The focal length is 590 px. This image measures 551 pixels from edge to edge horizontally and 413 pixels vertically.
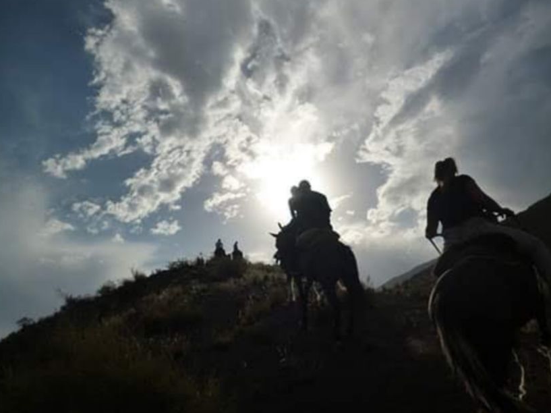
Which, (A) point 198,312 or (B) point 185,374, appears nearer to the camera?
(B) point 185,374

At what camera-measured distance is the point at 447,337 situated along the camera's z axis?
5476 mm

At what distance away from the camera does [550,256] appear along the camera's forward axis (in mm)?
6248

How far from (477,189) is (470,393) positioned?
8.02 feet

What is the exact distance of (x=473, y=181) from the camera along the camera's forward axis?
22.4 ft

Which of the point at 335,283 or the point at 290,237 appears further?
the point at 290,237

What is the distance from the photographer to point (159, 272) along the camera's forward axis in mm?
28345

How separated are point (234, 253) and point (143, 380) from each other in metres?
23.3

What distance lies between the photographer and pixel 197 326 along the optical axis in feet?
46.6

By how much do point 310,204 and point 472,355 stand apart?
7330 mm

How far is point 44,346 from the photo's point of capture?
914 centimetres

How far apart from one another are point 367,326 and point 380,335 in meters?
0.83

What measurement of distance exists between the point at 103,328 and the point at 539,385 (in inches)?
257

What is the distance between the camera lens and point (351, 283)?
36.6ft

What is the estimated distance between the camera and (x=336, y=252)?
11062mm

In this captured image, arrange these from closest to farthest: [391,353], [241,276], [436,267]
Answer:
1. [436,267]
2. [391,353]
3. [241,276]

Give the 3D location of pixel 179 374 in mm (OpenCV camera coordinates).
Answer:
(-1180, 2065, 7249)

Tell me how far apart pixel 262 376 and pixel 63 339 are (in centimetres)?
298

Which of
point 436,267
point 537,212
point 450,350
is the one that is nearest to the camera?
point 450,350

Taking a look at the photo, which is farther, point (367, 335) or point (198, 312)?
point (198, 312)

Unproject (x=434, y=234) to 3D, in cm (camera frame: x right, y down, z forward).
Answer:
(194, 34, 720)

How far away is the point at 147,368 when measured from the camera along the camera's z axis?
21.9 feet

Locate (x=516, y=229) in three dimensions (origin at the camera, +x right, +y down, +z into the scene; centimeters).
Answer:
(262, 25, 643)
